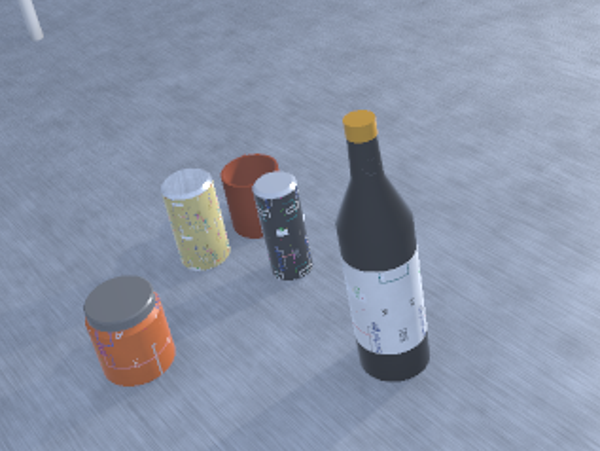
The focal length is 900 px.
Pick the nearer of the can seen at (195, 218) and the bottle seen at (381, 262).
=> The nearer one is the bottle.
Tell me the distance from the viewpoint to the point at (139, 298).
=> Roughly 99.2 cm from the viewpoint.
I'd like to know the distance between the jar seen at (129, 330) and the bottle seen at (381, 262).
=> roughly 29.0 cm
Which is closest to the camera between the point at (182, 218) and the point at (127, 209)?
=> The point at (182, 218) is in front.
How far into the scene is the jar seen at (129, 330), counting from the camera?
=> 97.8 cm or so.
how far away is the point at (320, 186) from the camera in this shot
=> Its depth is about 128.3 cm.
